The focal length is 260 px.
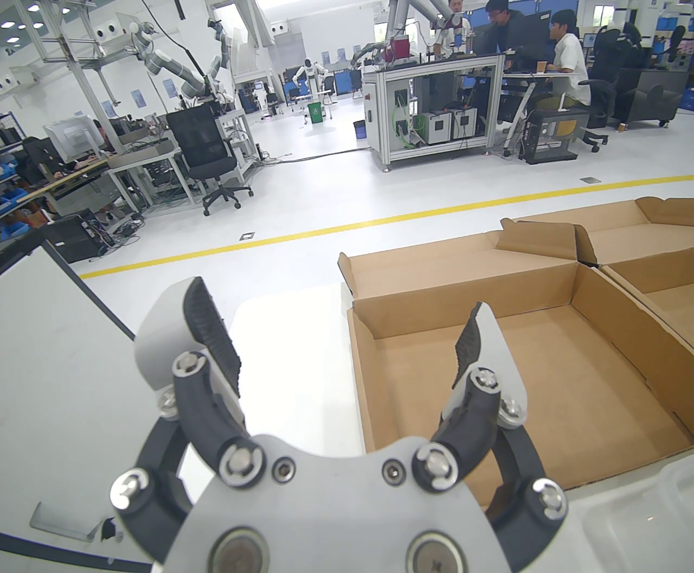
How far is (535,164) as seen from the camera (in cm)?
241.0

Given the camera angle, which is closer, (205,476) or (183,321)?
(183,321)

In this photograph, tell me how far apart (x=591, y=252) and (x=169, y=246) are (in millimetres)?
2875

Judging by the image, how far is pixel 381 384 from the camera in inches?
11.50

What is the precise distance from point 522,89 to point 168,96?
4.348 meters

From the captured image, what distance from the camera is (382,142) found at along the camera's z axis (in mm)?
2707

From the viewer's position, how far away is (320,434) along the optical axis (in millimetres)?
299

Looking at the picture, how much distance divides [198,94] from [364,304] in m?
3.787

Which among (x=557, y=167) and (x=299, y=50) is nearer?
(x=557, y=167)

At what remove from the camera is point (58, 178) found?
2.680m

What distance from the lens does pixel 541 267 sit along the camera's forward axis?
339 mm

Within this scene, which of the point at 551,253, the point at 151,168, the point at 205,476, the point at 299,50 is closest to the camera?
the point at 205,476

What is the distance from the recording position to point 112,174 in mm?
2945

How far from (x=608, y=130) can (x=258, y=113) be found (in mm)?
6395

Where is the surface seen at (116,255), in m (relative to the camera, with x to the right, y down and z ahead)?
(-2.234, -0.348, 2.512)

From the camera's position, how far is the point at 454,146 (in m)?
2.751

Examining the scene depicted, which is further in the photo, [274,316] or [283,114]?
[283,114]

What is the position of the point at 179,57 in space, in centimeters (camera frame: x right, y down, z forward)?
(-191.2, -279.5, 290.3)

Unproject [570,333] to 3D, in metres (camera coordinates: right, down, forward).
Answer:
(0.300, 0.057, 0.321)

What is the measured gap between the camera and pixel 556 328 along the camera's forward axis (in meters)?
0.332

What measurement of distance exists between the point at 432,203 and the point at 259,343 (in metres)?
2.114

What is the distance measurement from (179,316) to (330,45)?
22.888 ft

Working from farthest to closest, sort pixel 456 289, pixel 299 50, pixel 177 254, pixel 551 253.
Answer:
pixel 299 50 > pixel 177 254 > pixel 551 253 > pixel 456 289
